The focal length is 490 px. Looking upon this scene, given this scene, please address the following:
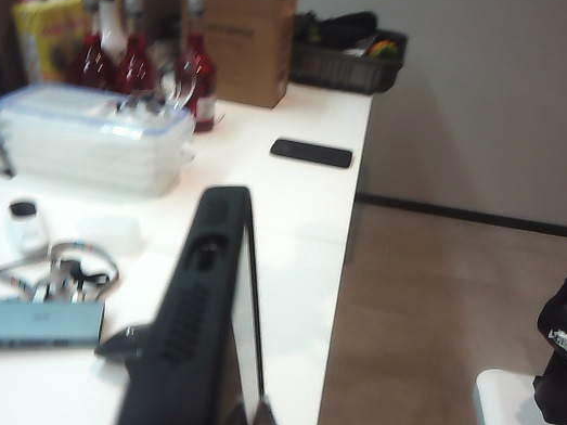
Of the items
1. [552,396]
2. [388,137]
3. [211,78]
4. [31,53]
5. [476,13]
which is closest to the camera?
[552,396]

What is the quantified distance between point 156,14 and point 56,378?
1217mm

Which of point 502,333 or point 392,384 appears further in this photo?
point 502,333

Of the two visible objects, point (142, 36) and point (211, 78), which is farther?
point (211, 78)

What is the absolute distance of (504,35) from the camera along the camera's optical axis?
1.939m

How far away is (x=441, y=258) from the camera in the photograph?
2.094 metres

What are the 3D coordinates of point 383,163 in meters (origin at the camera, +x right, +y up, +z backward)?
(0.466, 0.230, -2.314)

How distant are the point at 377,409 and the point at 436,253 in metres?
0.928

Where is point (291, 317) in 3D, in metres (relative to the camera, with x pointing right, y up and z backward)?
(0.009, -0.125, -0.584)

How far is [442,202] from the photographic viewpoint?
234.6cm

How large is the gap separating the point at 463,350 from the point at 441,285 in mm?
350

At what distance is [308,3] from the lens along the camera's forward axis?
2.043 m

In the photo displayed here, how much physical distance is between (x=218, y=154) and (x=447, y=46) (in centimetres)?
140.4

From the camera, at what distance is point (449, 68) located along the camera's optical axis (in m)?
2.050

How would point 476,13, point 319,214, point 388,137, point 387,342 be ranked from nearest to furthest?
point 319,214
point 387,342
point 476,13
point 388,137

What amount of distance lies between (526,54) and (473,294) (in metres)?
0.953

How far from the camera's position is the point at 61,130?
0.762 meters

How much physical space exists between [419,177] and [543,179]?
1.706 ft

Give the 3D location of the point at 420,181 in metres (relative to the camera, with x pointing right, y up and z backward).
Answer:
(0.640, 0.144, -2.322)

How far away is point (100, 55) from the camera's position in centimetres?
95.9

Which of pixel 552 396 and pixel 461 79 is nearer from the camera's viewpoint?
pixel 552 396

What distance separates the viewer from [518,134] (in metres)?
2.106

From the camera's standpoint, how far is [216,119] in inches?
45.55
